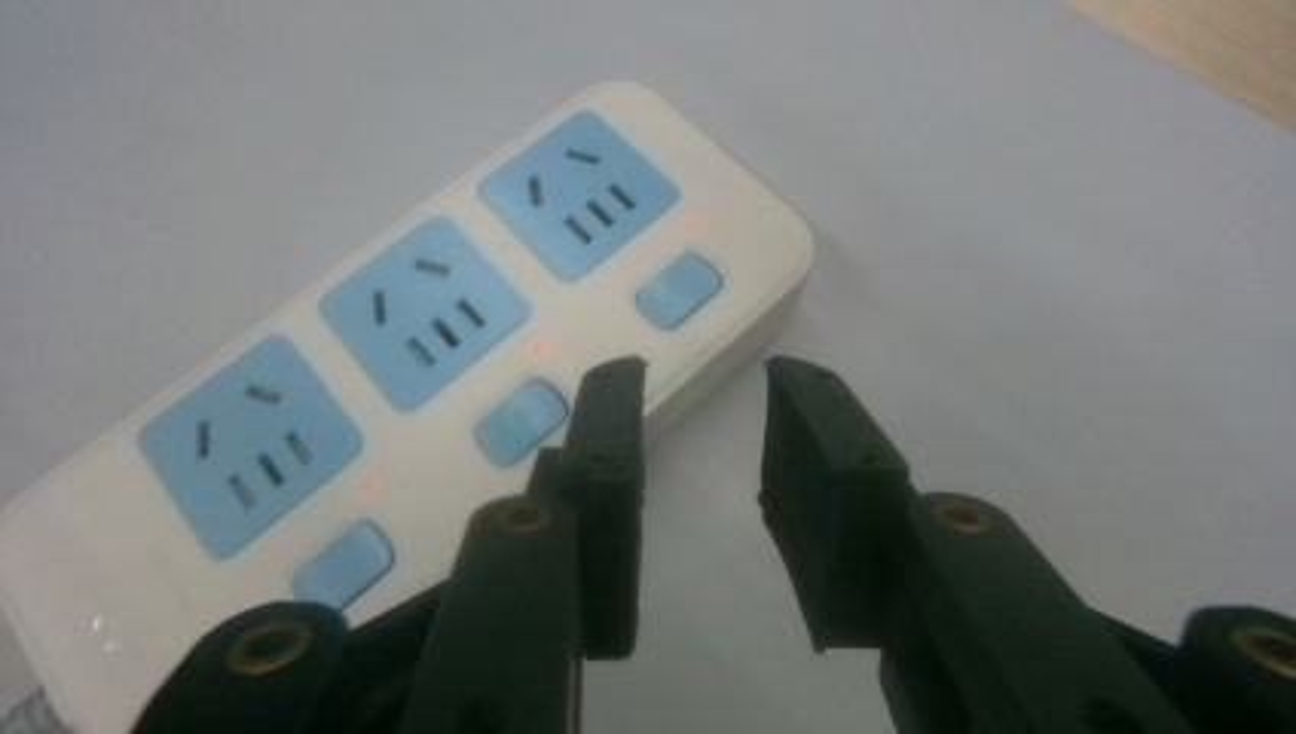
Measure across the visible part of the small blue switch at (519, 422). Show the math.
True span ≈ 1.8 cm
Edge pixels: (486, 451), (555, 391)
Span in pixels = √((555 - 486)² + (451 - 391)²) = 91 px
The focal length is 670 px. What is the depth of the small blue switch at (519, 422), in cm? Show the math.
Depth = focal length × true span / span in pixels = 670 × 1.8 / 91 = 13.3 cm
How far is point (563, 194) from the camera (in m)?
0.15
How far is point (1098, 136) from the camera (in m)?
0.19
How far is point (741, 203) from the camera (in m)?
0.15
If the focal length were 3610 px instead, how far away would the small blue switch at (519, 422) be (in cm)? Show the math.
Depth = focal length × true span / span in pixels = 3610 × 1.8 / 91 = 71.4 cm
